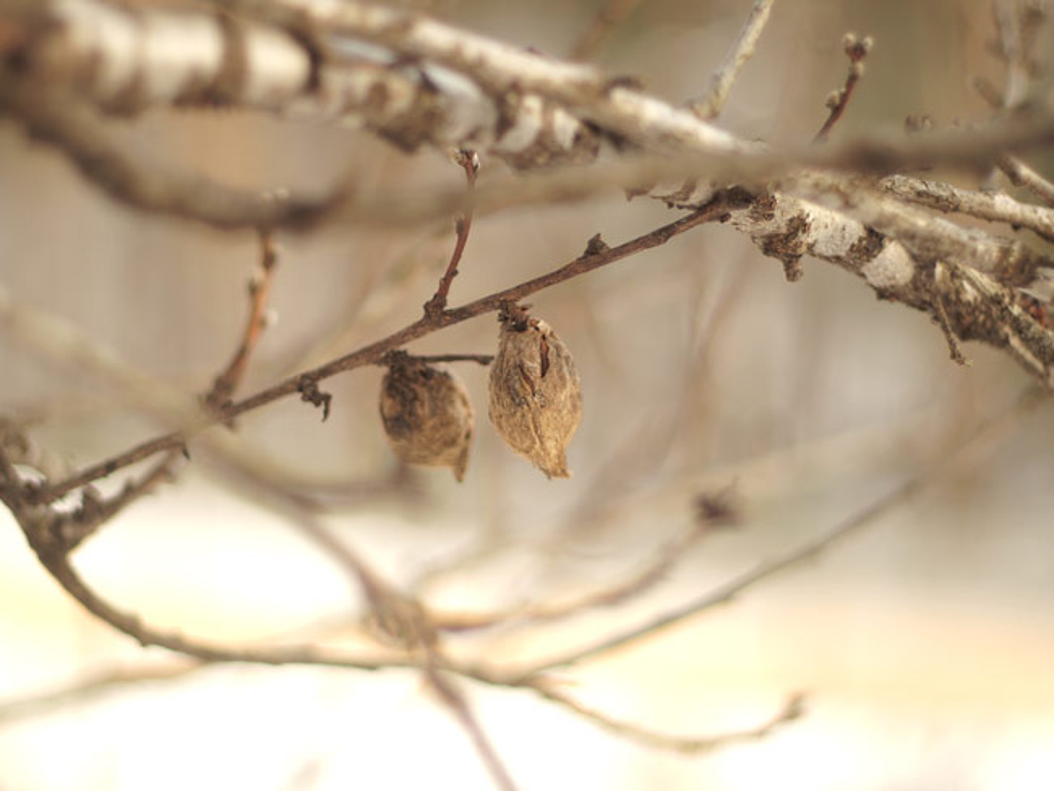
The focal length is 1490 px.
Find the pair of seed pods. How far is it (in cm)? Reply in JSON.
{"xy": [513, 401], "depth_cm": 20.7}
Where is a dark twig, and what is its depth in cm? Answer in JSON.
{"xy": [407, 336], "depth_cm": 19.1}
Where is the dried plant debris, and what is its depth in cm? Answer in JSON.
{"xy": [534, 391], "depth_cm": 20.6}
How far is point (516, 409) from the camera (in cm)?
20.8
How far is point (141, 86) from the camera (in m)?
0.147
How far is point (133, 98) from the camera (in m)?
0.148
